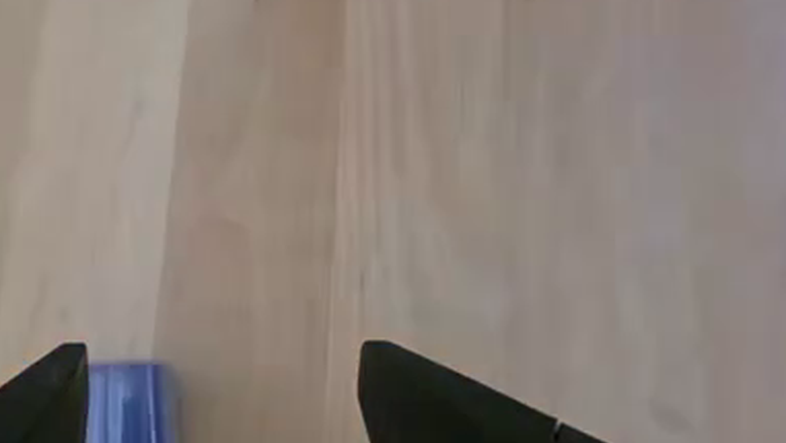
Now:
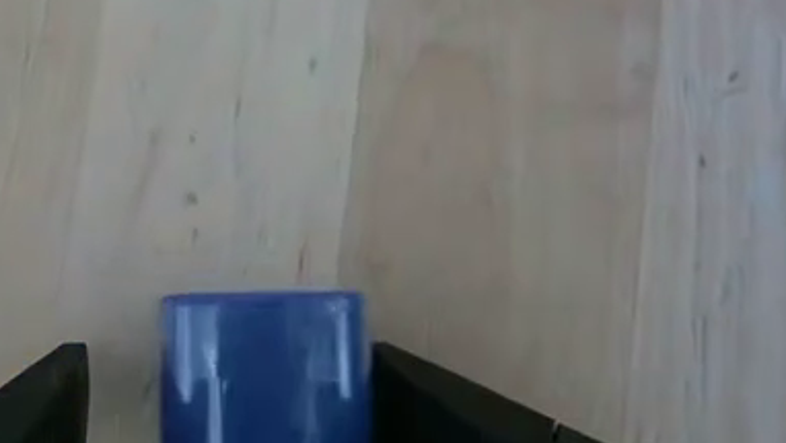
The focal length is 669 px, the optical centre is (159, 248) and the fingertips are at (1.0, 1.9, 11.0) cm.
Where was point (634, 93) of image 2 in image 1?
[322, 243]
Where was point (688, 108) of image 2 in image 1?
[352, 250]
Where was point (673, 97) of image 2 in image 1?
[344, 245]
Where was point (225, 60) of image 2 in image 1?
[86, 231]
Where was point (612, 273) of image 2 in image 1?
[312, 349]
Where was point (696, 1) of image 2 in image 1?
[354, 191]
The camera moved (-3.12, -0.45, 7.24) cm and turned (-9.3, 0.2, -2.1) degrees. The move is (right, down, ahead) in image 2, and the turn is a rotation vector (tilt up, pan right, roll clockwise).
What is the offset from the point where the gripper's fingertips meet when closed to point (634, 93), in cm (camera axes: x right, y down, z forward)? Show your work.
In image 1: (322, 243)
Lens distortion: small
Corrected for the turn = (322, 243) rotated by (9.3, -0.2, 2.1) degrees = (324, 139)
Disparity in x = 324 - 634 = -310 px
Pixels from centre = 324 - 159 = 165 px
Depth = (focal length · move right - pixels from centre · move ahead) / disparity = (669 · (-3.12) - 165 · 7.24) / (-310) = (-2087.28 - 1194.6) / (-310) = -3281.88 / (-310) = 10.6 cm
Right of the camera = (x - centre x) · depth / focal length = (634 - 159) · 10.6 / 669 = 7.5 cm
Down from the camera = (y - centre y) · depth / focal length = (93 - 248) · 10.6 / 669 = -2.5 cm
From the fingertips = (right, down, depth) - fingertips = (7.5, -2.5, 10.6) - (1.0, 1.9, 11.0) = (6.5, -4.4, -0.4) cm
Would closing now pinch that exact spot? no
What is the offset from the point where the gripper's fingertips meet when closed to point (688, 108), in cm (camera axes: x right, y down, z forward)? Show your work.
In image 1: (352, 250)
Lens distortion: small
Corrected for the turn = (352, 250) rotated by (9.3, -0.2, 2.1) degrees = (354, 148)
Disparity in x = 354 - 688 = -334 px
Pixels from centre = 354 - 159 = 195 px
Depth = (focal length · move right - pixels from centre · move ahead) / disparity = (669 · (-3.12) - 195 · 7.24) / (-334) = (-2087.28 - 1411.8) / (-334) = -3499.08 / (-334) = 10.5 cm
Right of the camera = (x - centre x) · depth / focal length = (688 - 159) · 10.5 / 669 = 8.3 cm
Down from the camera = (y - centre y) · depth / focal length = (108 - 248) · 10.5 / 669 = -2.2 cm
From the fingertips = (right, down, depth) - fingertips = (8.3, -2.2, 10.5) - (1.0, 1.9, 11.0) = (7.3, -4.1, -0.5) cm
Would closing now pinch that exact spot? no
